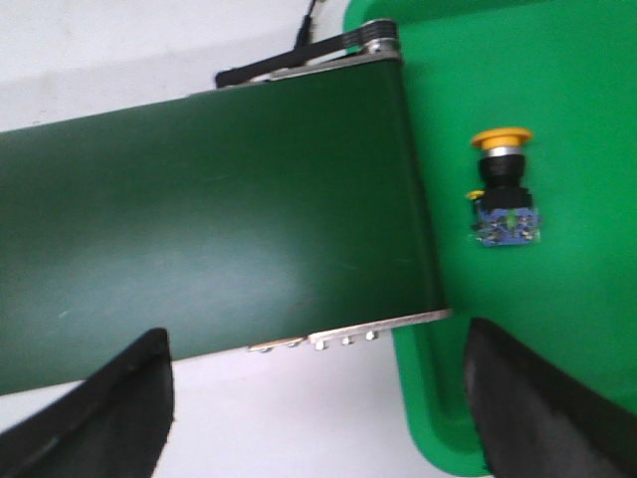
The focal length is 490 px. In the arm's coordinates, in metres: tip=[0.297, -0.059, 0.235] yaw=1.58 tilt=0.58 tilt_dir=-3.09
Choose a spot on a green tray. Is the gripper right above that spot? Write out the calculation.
Green tray: pixel (547, 67)
Where the gripper would land: (335, 346)
Offset right in the picture ≈ 0.160 m
Offset up in the picture ≈ 0.196 m
Picture right, in the arm's axes = (cos(yaw), sin(yaw)) = (cos(1.58), sin(1.58)) = (-0.009, 1.000)
Picture up, in the arm's axes = (-sin(yaw), cos(yaw)) = (-1.000, -0.009)
Move = offset right × picture right + offset up × picture up = 0.160 × (-0.009, 1.000) + 0.196 × (-1.000, -0.009) = (-0.197, 0.158) m
New position = tip + move = (0.297, -0.059) + (-0.197, 0.158) = (0.100, 0.099) m
Length of the move = √((-0.197)² + 0.158²) = 0.253 m
Lined up (within 0.02 m)? 0.253 ≥ 0.02, so no
